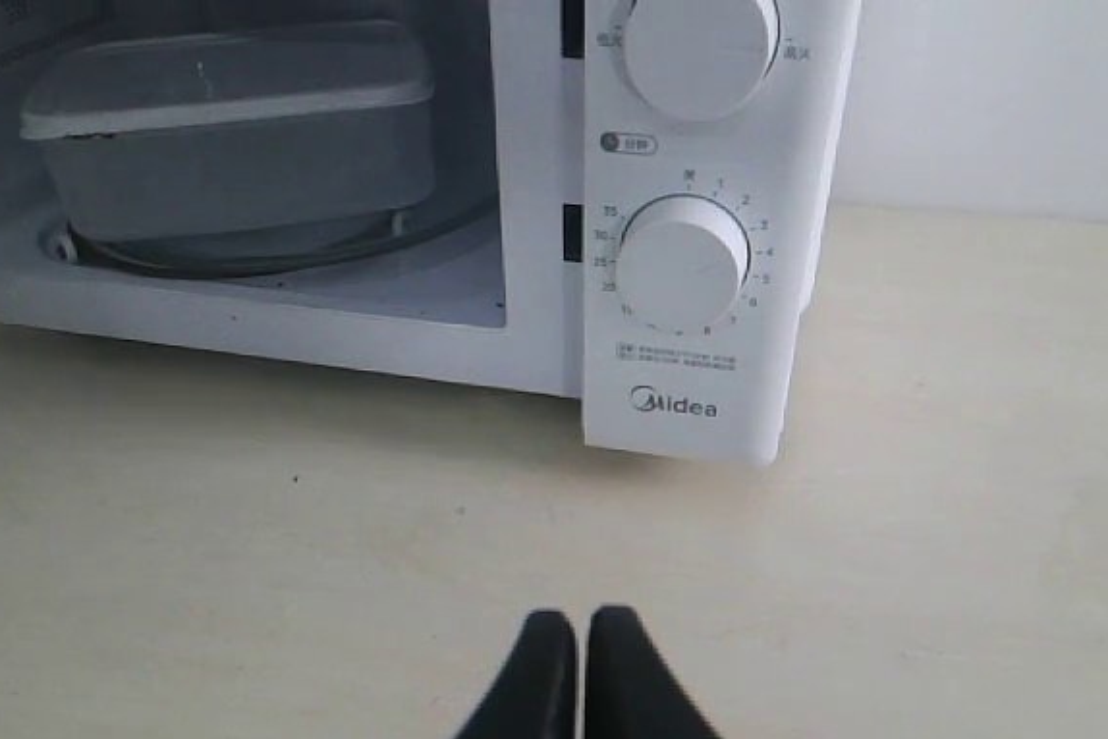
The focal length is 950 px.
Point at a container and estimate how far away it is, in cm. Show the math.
Location: (222, 126)
Opposite edges: (41, 151), (429, 113)
Span in pixels = √((429 − 41)² + (151 − 113)²) = 390 px
Real span ≈ 17.3 cm
Depth = focal length × real span / span in pixels = 950 × 17.3 / 390 = 42.1 cm
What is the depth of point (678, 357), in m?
0.369
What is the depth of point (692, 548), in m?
0.381
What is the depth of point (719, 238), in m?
0.324
